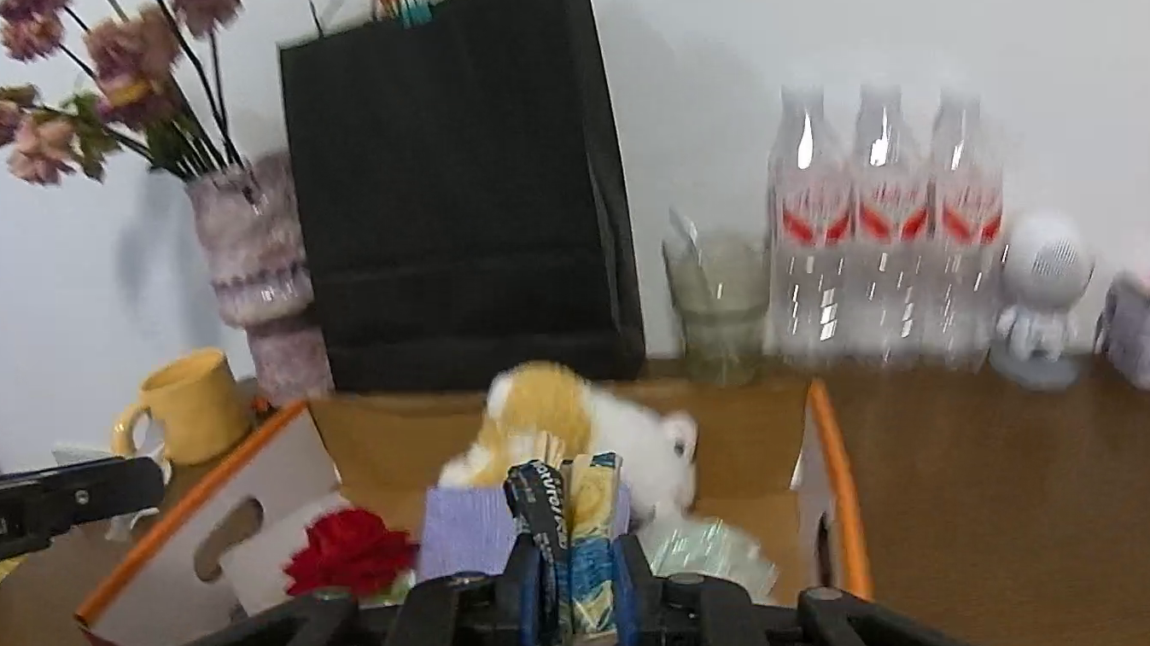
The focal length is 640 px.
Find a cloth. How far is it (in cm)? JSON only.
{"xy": [468, 525], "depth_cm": 29.4}
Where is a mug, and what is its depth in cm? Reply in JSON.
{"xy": [197, 402], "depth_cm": 49.6}
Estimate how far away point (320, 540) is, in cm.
26.9
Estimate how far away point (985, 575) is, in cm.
26.9
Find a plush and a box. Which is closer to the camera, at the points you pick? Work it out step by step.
Plush: at (539, 398), depth ≈ 31.3 cm
Box: at (771, 452), depth ≈ 35.1 cm
Comparison: 31.3 < 35.1
Answer: plush
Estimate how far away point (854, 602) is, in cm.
8.5
